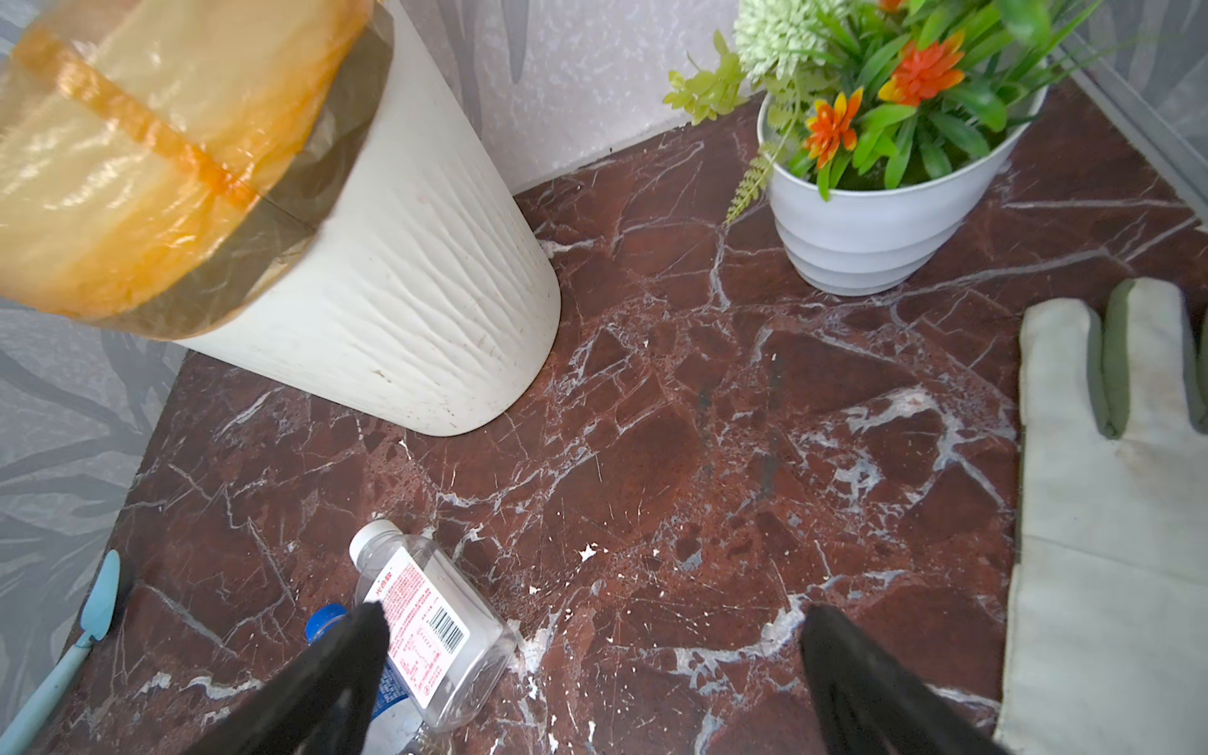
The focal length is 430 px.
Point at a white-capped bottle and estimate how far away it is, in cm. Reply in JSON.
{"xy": [450, 638], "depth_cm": 28.1}
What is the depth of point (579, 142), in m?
0.50
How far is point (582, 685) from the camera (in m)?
0.28
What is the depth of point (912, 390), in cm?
27.5
